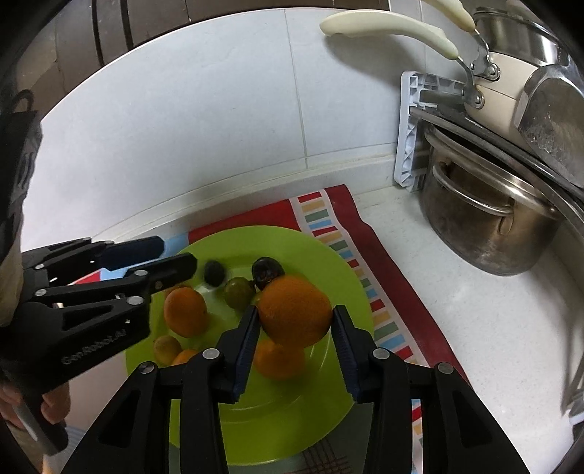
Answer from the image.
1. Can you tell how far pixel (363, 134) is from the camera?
25.1 centimeters
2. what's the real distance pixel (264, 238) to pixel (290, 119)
13.4 centimeters
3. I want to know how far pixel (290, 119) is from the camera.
21.6 centimeters
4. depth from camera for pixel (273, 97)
19.3 centimeters
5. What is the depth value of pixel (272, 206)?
25.9 centimeters
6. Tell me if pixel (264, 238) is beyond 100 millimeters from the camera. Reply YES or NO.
YES
